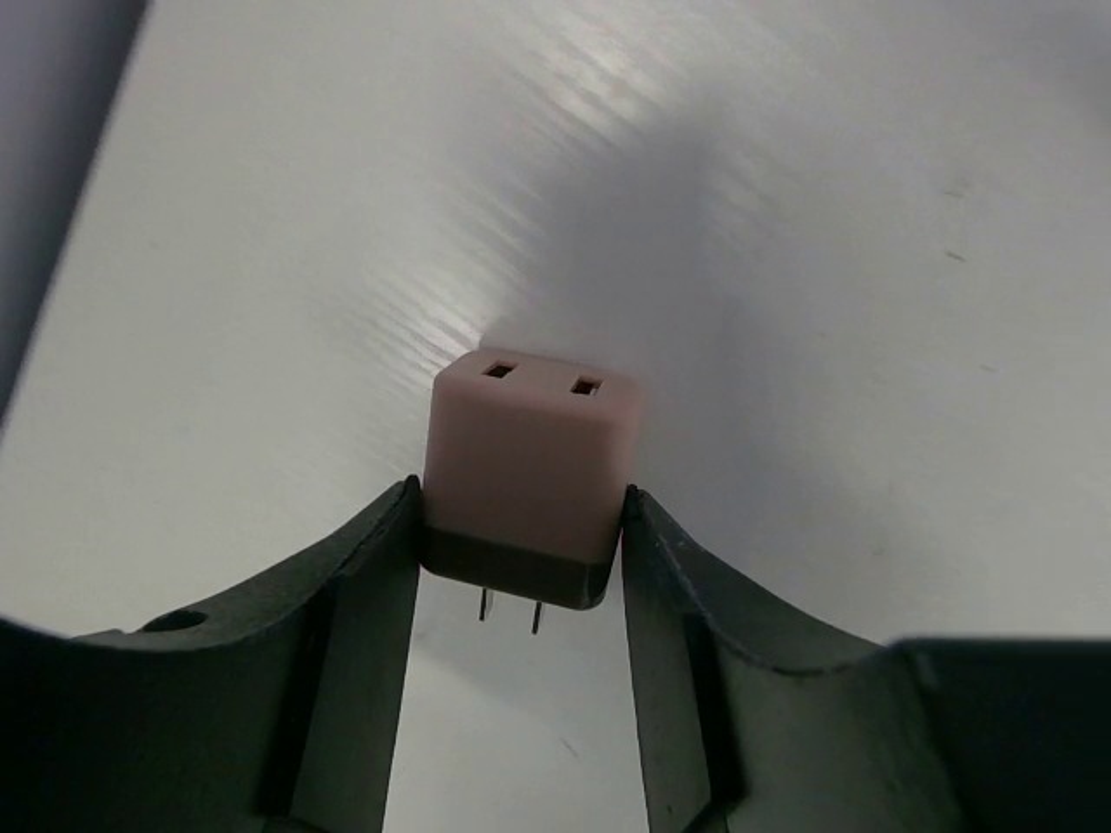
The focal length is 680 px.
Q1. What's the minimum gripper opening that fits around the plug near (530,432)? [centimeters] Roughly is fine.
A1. Something like 4 cm.

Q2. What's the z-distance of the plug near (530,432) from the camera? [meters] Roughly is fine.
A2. Close to 0.13 m.

